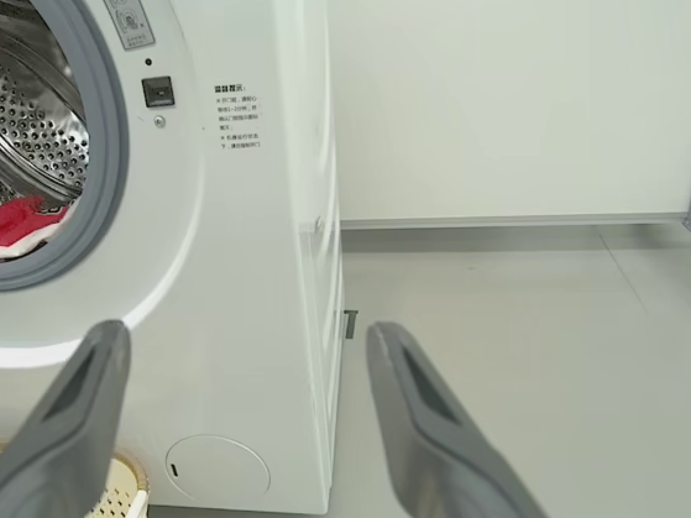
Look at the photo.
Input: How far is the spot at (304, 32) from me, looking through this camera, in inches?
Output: 18.6
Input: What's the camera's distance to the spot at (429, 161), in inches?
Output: 38.6
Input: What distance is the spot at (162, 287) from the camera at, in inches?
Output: 17.8
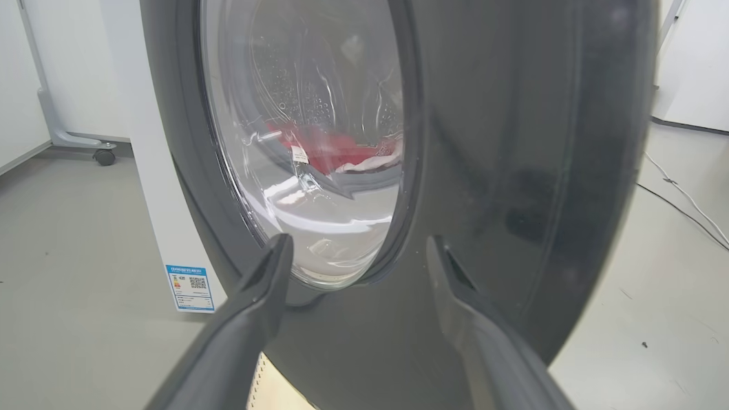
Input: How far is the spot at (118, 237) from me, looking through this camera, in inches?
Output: 27.5
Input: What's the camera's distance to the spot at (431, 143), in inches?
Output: 5.1
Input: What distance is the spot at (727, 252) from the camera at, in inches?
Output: 37.9
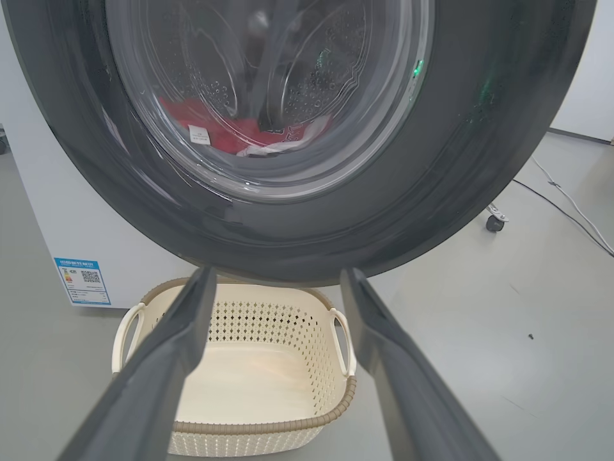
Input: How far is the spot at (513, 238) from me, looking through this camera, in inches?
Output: 38.9
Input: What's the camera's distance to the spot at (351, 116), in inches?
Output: 14.7
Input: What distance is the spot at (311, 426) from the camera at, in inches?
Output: 12.7
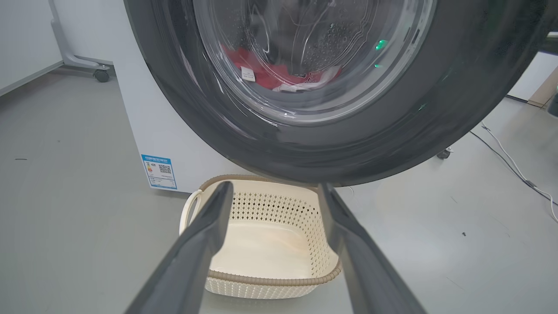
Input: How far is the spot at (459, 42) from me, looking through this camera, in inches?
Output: 9.5
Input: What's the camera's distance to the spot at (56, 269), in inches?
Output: 13.5
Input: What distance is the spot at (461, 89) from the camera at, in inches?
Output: 9.6
